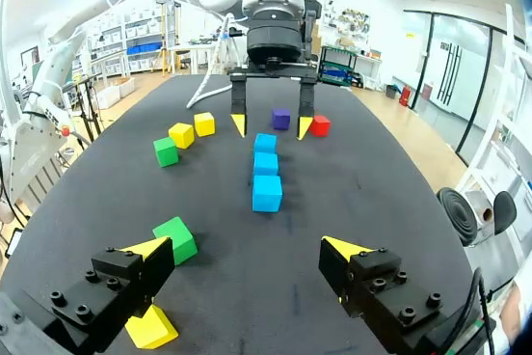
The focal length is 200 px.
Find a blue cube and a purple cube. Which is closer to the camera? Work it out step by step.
Blue cube: at (268, 185), depth ≈ 22.4 cm
Purple cube: at (280, 115), depth ≈ 37.0 cm
Comparison: 22.4 < 37.0
Closer: blue cube
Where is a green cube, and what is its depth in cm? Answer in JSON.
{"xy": [184, 247], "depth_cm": 16.4}
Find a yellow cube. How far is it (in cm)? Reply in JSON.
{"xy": [182, 132], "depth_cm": 30.3}
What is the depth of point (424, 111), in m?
2.967
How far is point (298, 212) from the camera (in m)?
0.235
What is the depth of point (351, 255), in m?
0.071
